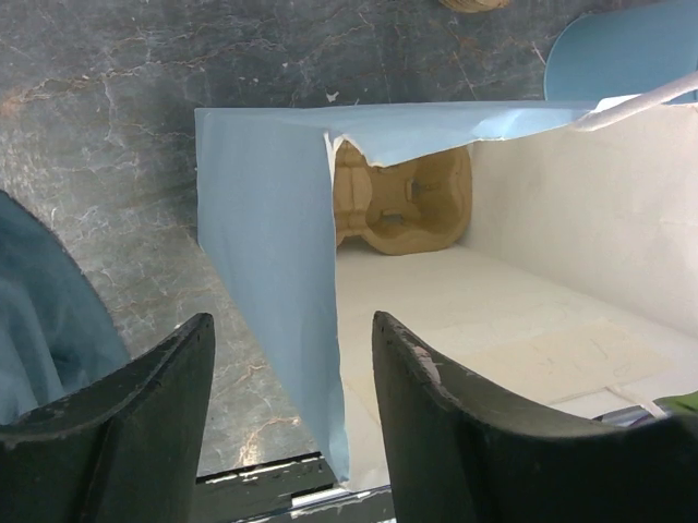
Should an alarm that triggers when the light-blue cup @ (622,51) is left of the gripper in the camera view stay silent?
Yes
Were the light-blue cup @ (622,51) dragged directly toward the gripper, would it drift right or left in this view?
Left
